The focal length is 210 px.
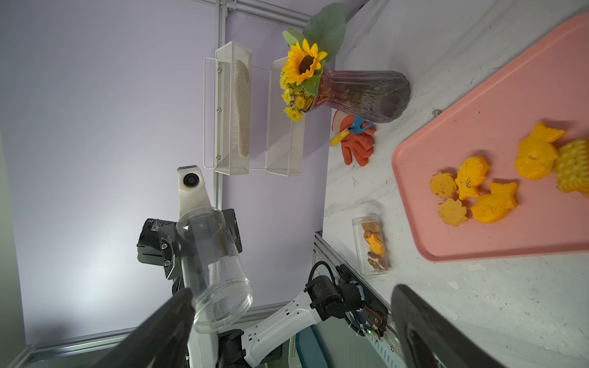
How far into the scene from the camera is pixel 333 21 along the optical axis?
1.118 ft

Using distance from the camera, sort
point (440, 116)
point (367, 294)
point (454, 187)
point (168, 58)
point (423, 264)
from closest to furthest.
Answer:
point (454, 187)
point (440, 116)
point (423, 264)
point (367, 294)
point (168, 58)

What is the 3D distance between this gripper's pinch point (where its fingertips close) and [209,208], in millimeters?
231

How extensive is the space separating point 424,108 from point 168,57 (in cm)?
69.4

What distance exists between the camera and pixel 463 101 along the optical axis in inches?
12.79

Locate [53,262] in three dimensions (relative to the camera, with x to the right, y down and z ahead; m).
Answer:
(-0.710, 0.231, 0.617)

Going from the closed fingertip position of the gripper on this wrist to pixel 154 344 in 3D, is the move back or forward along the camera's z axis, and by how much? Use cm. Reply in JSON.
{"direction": "back", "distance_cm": 2.5}

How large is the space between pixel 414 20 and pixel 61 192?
99.5cm

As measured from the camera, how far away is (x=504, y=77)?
282 mm

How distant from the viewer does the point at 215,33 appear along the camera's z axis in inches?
25.14

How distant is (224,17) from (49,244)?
0.817 metres

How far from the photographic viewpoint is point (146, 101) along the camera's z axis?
61.7cm

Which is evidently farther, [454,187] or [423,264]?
[423,264]

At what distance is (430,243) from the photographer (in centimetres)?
38.2

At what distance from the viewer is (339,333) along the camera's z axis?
2.253ft

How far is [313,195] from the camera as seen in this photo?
0.840 metres

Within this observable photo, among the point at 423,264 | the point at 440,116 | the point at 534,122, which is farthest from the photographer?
the point at 423,264

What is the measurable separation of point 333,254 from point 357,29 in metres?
0.668

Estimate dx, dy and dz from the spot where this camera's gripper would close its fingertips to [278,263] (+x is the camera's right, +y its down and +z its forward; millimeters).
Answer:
(-51, 273, 760)

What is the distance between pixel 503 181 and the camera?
282mm

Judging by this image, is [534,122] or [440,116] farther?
[440,116]

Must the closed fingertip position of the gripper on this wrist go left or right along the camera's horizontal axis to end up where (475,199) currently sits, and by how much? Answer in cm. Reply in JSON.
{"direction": "right", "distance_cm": 27.9}

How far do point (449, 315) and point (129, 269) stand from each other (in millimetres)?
869

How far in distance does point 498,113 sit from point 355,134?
30.6 cm

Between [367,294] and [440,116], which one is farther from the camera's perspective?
[367,294]

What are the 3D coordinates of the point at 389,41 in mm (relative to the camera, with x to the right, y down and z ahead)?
(233, -305, 487)

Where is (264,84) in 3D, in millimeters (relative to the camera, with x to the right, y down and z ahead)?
(-89, -298, 697)
